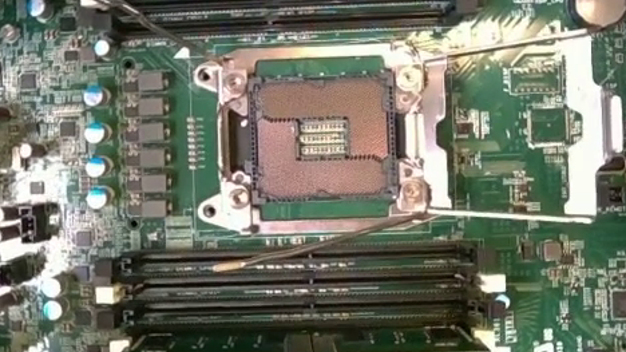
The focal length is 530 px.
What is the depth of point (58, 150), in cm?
22.2
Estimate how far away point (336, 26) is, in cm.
21.6
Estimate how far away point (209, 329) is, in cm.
21.7
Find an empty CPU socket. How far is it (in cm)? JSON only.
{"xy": [309, 141], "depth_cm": 21.7}
